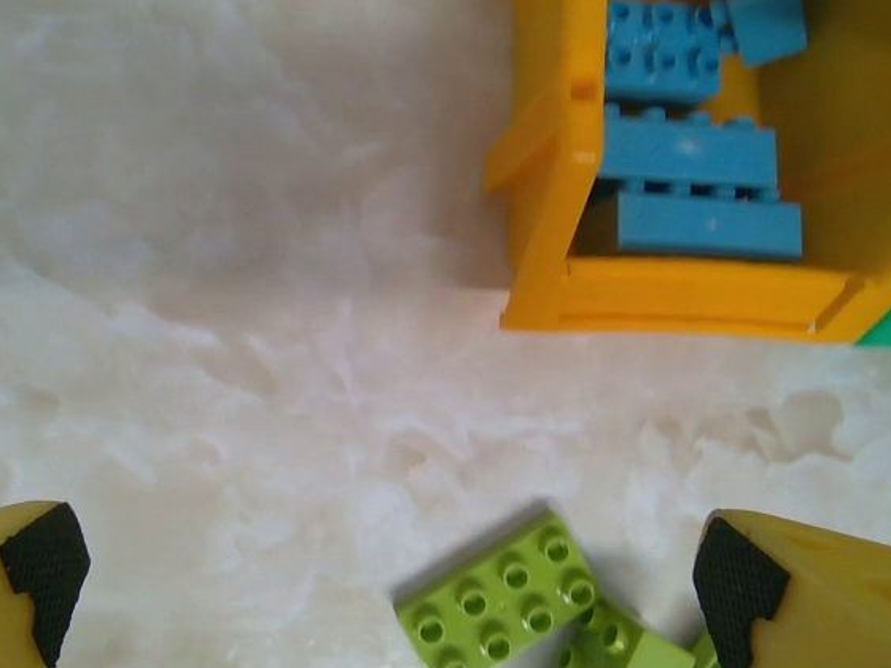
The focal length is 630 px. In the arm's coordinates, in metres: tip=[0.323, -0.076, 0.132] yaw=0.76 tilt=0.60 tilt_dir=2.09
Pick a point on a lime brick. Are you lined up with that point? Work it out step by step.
Lime brick: pixel (505, 598)
Where the gripper would land if lowered straight down: (329, 454)
Offset right in the picture ≈ 0.058 m
Offset up in the picture ≈ -0.045 m
Picture right, in the arm's axes = (cos(yaw), sin(yaw)) = (cos(0.76), sin(0.76)) = (0.725, 0.689)
Picture up, in the arm's axes = (-sin(yaw), cos(yaw)) = (-0.689, 0.725)
Move = offset right × picture right + offset up × picture up = 0.058 × (0.725, 0.689) + (-0.045) × (-0.689, 0.725) = (0.073, 0.007) m
New position = tip + move = (0.323, -0.076) + (0.073, 0.007) = (0.396, -0.069) m
Length of the move = √(0.073² + 0.007²) = 0.073 m
Lined up (within 0.02 m)? 0.073 ≥ 0.02, so no
